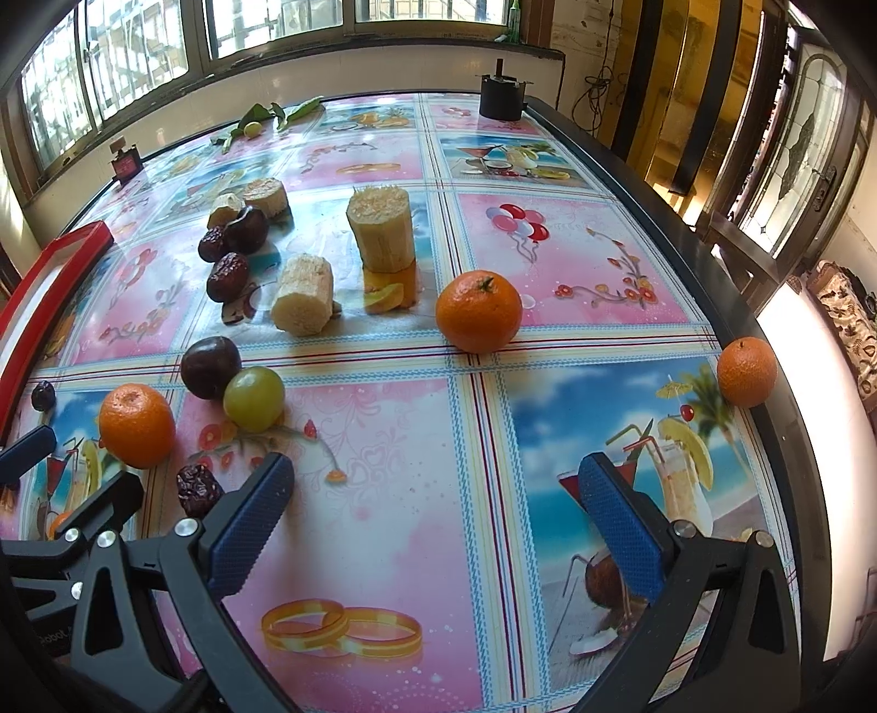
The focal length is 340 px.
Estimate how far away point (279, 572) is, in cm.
8.5
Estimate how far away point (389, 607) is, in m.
0.080
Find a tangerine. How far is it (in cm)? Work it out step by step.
Position in the image: (478, 311)
Edges: (449, 342), (509, 282)
Apparent size = √((509 - 449)² + (342 - 282)²) = 85 px
Real size ≈ 3.1 cm
Distance = focal length × real size / apparent size = 340 × 3.1 / 85 = 12.4 cm
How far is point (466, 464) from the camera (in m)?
0.109
